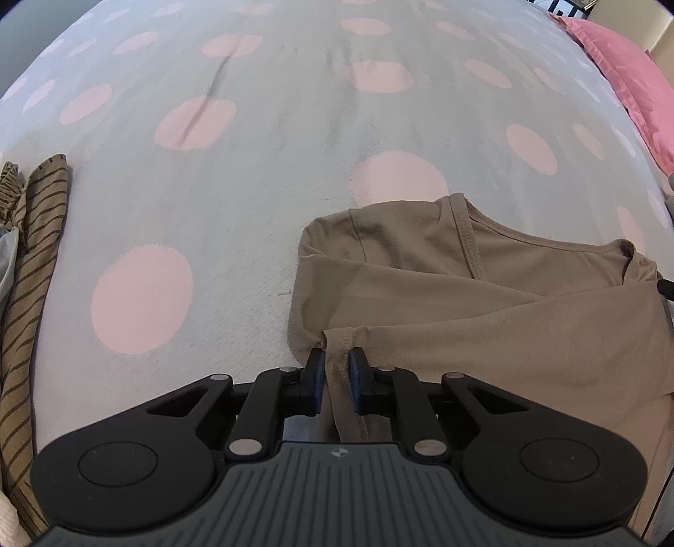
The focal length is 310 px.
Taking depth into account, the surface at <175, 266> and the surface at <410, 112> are 23.5 cm apart.
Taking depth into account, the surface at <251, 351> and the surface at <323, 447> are 11.2 cm apart.
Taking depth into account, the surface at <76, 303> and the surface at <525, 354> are 29.6 cm apart.
